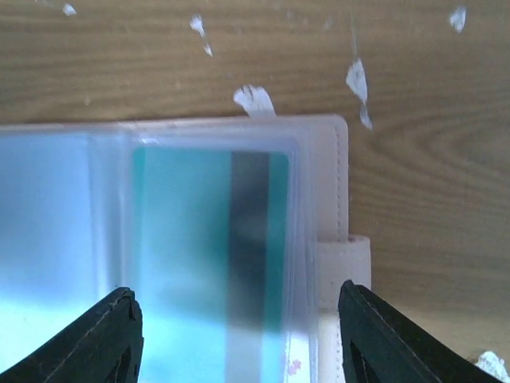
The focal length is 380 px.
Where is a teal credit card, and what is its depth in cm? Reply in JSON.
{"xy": [212, 206], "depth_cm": 12.4}
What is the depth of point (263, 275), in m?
0.124
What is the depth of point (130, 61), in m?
0.136
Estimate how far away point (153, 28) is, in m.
0.134
